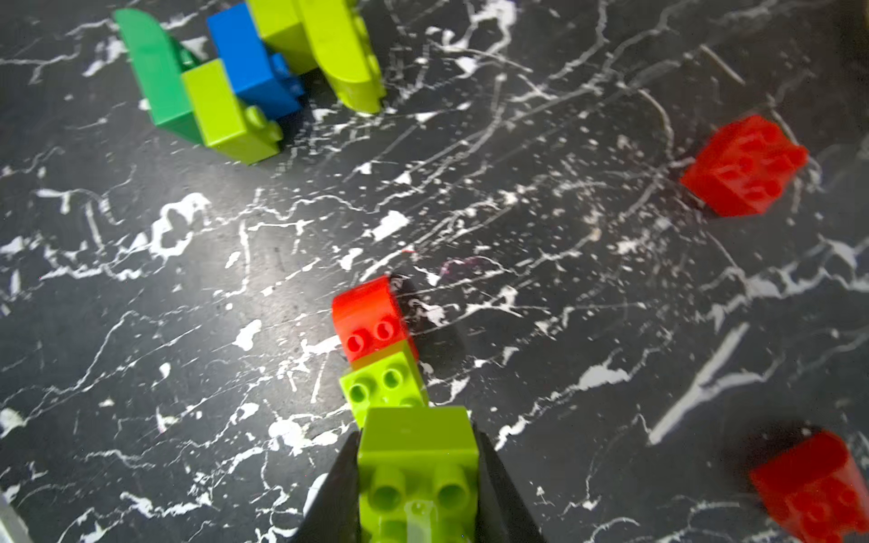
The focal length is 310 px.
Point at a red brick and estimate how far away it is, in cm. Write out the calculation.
Position in the image: (370, 320)
Endpoints: (340, 341), (402, 317)
Size in the image = sqrt((402 - 340)**2 + (341 - 317)**2) = 66 px
Actual size ~ 3.3 cm
Depth = focal length * actual size / size in the image = 310 * 3.3 / 66 = 15.5 cm
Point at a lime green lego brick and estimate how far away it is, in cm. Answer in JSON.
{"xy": [419, 451], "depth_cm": 7.7}
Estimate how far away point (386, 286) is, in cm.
15.7
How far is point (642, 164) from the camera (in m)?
0.163
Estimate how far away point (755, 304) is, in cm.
16.7
